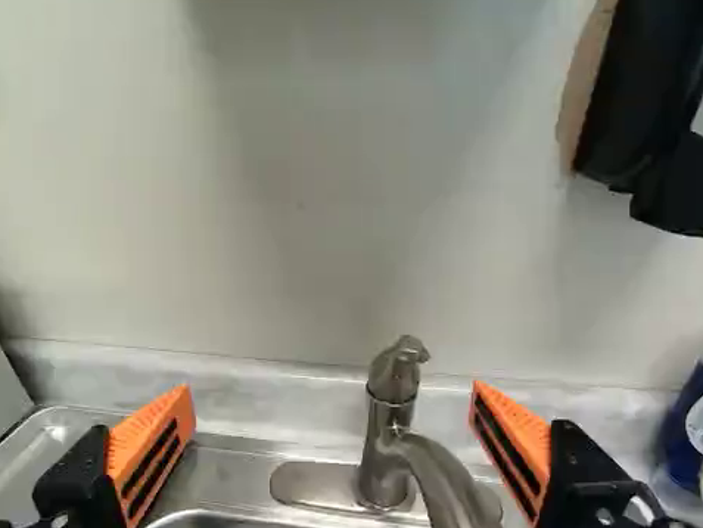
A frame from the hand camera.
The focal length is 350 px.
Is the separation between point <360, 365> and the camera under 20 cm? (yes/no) No.
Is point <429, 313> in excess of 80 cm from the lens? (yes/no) No.
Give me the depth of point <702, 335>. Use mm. That's 374 mm.
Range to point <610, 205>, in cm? I'd say 34.1 cm.
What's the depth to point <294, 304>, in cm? Roughly 40.6 cm from the viewpoint.
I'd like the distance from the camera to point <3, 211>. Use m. 0.392 m from the camera.
